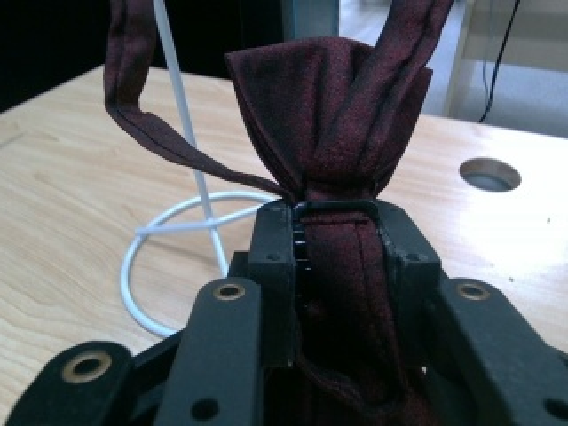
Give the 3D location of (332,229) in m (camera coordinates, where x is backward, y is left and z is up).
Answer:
(-0.092, -0.012, -0.004)

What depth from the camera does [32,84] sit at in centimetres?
91.5

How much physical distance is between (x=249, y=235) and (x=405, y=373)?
0.210m

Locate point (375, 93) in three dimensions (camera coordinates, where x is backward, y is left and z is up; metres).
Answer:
(-0.094, -0.022, 0.029)

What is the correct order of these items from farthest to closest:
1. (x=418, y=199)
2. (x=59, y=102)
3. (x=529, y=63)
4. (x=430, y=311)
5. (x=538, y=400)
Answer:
(x=529, y=63)
(x=59, y=102)
(x=418, y=199)
(x=430, y=311)
(x=538, y=400)

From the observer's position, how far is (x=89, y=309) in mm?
248

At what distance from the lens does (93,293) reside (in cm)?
25.8

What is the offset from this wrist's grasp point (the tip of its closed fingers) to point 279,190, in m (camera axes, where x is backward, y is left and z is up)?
(-0.001, 0.014, 0.013)

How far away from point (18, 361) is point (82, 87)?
16.27 inches

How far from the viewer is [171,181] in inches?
13.54

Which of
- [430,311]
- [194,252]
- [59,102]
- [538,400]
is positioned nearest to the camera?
[538,400]

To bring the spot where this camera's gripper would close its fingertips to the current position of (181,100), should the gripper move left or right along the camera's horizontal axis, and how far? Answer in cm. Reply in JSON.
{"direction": "left", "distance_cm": 6.7}

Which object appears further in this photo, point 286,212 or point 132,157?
point 132,157

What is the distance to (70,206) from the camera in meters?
0.332

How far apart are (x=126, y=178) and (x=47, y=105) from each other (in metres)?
0.234

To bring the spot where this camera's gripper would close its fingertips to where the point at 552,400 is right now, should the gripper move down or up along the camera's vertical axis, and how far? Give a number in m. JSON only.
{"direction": "down", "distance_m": 0.017}

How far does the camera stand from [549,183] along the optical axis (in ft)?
0.997

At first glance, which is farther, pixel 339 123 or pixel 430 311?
pixel 339 123

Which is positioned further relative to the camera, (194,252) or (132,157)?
(132,157)

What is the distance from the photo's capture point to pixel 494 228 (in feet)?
0.902

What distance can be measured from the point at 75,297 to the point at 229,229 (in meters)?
0.111

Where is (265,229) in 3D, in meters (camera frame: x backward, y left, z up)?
(-0.090, 0.004, -0.004)

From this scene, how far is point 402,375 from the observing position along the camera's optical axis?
0.263 feet

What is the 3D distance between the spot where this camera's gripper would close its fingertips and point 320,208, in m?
0.017

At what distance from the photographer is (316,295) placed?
0.089 m

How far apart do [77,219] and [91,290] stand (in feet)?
0.276

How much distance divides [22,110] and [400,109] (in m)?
0.539
